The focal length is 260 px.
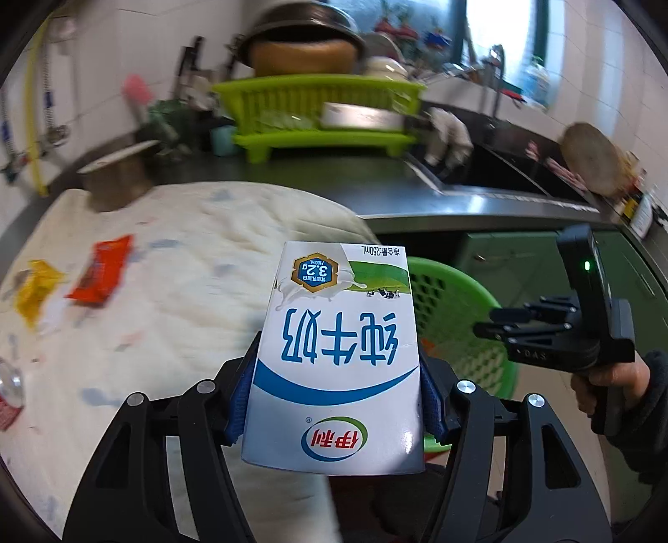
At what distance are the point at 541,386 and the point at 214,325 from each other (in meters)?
1.272

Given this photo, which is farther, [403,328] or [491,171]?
[491,171]

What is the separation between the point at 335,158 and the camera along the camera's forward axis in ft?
1.614

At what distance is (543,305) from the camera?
0.208m

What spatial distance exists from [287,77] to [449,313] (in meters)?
0.486

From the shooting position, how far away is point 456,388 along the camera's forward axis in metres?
0.074

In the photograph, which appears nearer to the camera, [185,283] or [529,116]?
[185,283]

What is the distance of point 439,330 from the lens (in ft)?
1.378

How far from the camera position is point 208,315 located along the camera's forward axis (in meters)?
0.206

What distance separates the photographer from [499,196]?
43.7cm

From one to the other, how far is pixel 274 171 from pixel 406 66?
575 mm

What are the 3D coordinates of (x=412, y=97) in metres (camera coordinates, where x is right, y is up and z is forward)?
(0.152, 0.344, 0.416)

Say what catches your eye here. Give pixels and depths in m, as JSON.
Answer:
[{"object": "milk carton", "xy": [336, 355], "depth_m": 0.099}, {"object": "quilted cloth", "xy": [188, 250], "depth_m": 0.265}]

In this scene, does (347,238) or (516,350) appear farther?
(347,238)

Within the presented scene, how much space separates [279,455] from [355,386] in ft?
0.129

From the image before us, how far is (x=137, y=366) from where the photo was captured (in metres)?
0.161

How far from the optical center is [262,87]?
0.356 metres

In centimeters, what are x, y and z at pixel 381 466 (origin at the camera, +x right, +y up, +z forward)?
(1.6, -6.9, 7.0)
